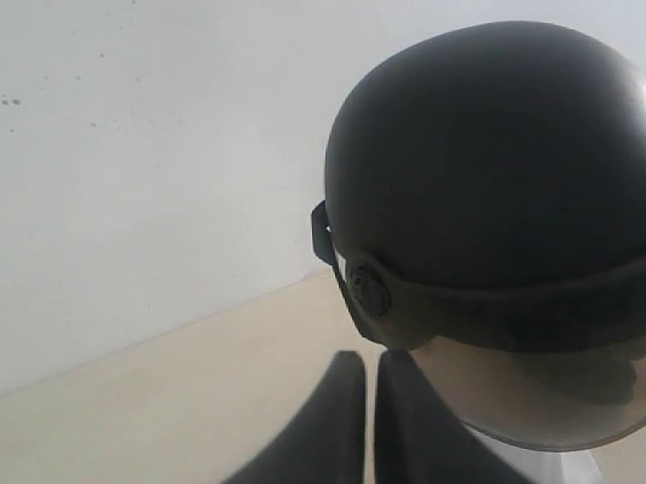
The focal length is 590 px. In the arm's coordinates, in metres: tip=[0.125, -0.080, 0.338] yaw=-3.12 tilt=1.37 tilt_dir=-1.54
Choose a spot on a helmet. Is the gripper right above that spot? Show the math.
Helmet: at (508, 170)
Spot straight below the gripper: below the picture
Error right in the picture ≈ 0.052 m
Error up in the picture ≈ 0.136 m
Picture right, in the arm's axes = (cos(yaw), sin(yaw)) = (cos(-3.12), sin(-3.12)) = (-1.000, -0.022)
Picture up, in the arm's axes = (-sin(yaw), cos(yaw)) = (0.022, -1.000)
Move = error right * picture right + error up * picture up = 0.052 * (-1.000, -0.022) + 0.136 * (0.022, -1.000) = (-0.049, -0.137) m
Goal = tip + move = (0.125, -0.080) + (-0.049, -0.137) = (0.076, -0.217) m
Distance to move = sqrt((-0.049)^2 + (-0.137)^2) = 0.145 m
Lined up (within 0.02 m)? 0.145 >= 0.02, so no
